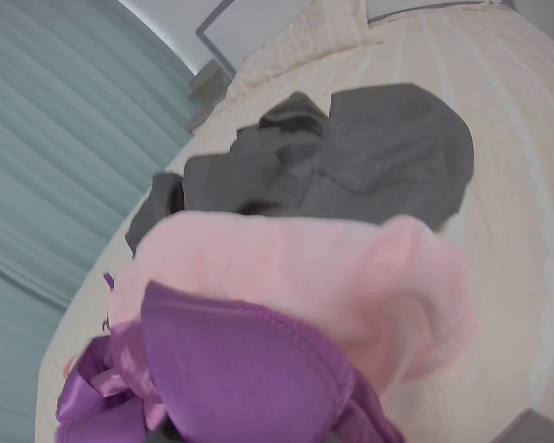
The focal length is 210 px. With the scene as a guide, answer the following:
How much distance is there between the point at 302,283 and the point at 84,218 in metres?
1.333

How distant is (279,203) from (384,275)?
4.42 inches

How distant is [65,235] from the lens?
786 mm

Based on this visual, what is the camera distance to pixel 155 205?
0.195 m

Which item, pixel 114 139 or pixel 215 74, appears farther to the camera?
pixel 215 74

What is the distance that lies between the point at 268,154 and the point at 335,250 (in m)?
0.161

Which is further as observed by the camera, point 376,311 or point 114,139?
point 114,139

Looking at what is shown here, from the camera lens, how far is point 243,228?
118 millimetres

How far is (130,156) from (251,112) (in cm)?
92.3

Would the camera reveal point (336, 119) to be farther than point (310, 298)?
Yes

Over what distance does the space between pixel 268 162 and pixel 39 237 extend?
1.324 metres

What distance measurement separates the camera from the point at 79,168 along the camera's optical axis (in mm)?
834

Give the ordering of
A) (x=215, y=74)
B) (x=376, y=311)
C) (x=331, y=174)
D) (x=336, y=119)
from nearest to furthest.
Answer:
(x=376, y=311), (x=331, y=174), (x=336, y=119), (x=215, y=74)

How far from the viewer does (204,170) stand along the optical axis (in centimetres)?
17.5

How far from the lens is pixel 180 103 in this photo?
1309mm

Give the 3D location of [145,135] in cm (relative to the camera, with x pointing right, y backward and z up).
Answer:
(-79.7, -112.8, 57.6)

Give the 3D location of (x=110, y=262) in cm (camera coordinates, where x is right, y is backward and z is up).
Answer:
(-53.3, -53.1, -11.9)

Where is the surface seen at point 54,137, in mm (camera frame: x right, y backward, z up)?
(-1151, -707, 522)

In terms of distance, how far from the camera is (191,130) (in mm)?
1360

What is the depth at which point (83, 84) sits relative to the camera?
2.565ft

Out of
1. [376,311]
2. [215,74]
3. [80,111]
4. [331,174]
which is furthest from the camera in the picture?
[215,74]

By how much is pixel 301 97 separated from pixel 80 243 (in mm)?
1293

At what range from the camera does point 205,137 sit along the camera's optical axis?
0.751 metres
